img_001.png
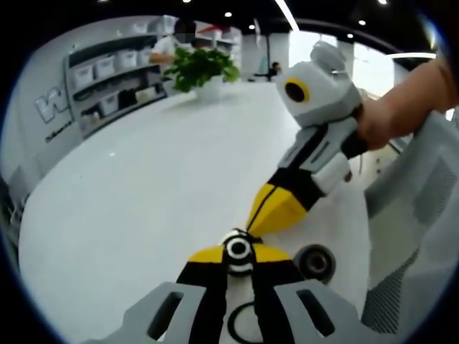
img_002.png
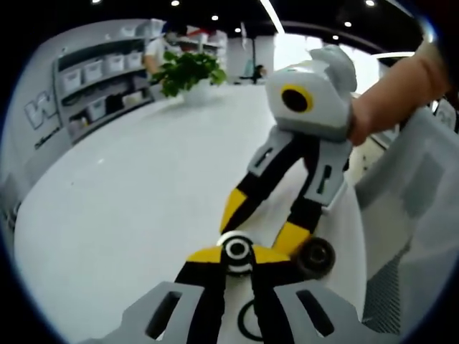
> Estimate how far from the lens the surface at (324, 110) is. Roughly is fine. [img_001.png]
4 in.
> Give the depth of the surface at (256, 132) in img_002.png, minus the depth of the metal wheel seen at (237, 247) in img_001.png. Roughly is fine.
9 in.
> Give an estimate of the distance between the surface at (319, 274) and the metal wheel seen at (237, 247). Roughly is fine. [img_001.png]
3 in.
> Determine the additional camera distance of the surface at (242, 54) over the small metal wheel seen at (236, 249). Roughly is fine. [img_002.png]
137 in.
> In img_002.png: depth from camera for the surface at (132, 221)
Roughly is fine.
7 in.
